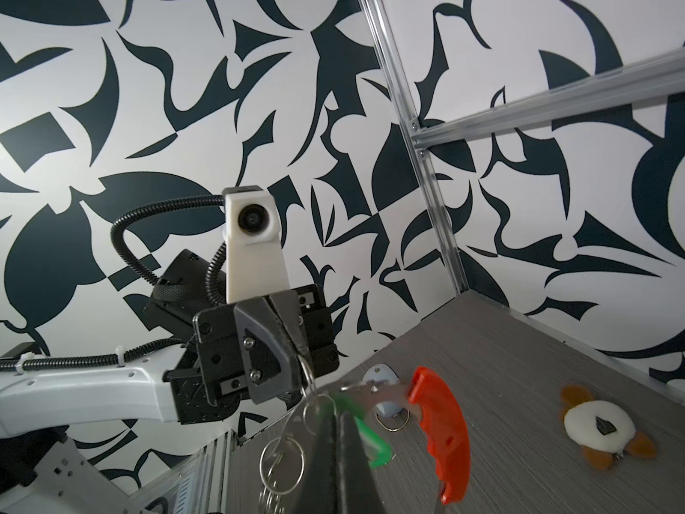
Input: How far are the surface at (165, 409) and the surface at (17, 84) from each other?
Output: 23.6 in
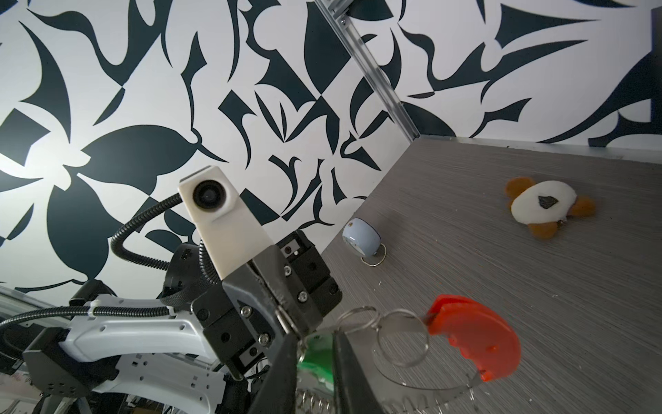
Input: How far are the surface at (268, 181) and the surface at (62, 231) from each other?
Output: 20.0 in
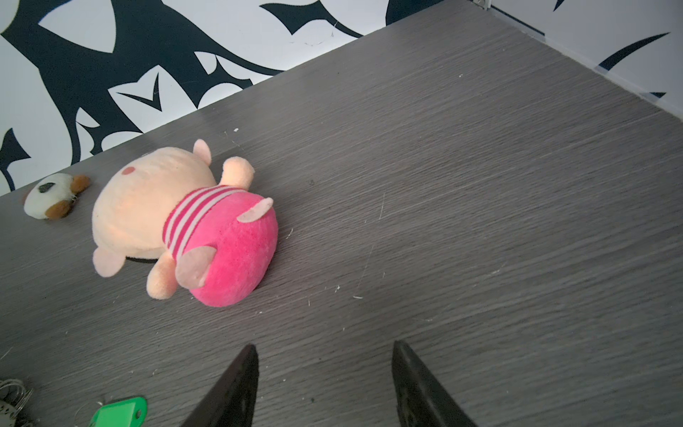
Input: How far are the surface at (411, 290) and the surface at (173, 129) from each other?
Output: 18.0 in
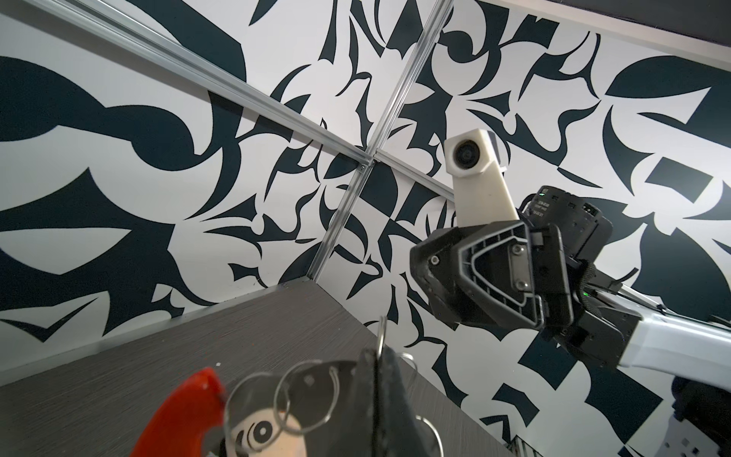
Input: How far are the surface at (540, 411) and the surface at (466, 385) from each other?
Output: 7.1 in
